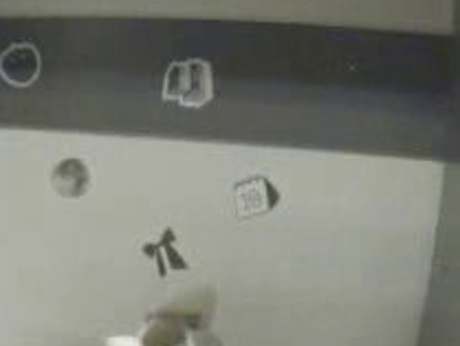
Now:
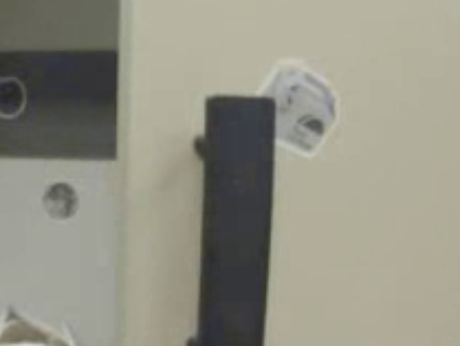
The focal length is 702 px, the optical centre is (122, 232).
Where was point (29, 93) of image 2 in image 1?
[44, 61]
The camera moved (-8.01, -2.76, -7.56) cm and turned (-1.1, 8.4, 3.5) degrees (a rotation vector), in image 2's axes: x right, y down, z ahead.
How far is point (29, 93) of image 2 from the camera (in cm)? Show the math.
Match in image 1: (44, 61)
Lens distortion: too large to triangulate
Depth by eye: about 69.7 cm
